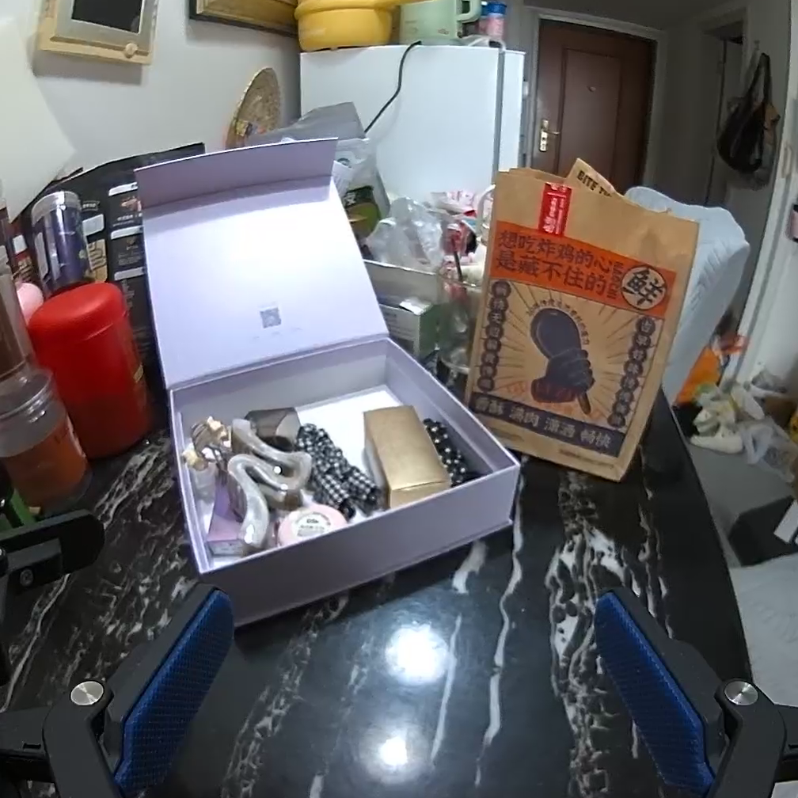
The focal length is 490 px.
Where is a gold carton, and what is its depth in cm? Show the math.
Location: (405, 454)
Edge pixels: (370, 464), (431, 441)
Size in pixels = √((431 - 370)² + (464 - 441)²) = 65 px
Physical size ≈ 5.0 cm
Depth = focal length × physical size / size in pixels = 490 × 5.0 / 65 = 37.7 cm
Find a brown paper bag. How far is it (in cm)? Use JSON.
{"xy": [583, 323], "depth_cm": 34.6}
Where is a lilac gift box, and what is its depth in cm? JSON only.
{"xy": [425, 537], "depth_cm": 32.4}
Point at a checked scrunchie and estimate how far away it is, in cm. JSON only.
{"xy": [330, 465], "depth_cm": 37.8}
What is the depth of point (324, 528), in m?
0.33
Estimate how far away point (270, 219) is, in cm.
46.4
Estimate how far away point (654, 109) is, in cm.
263.3
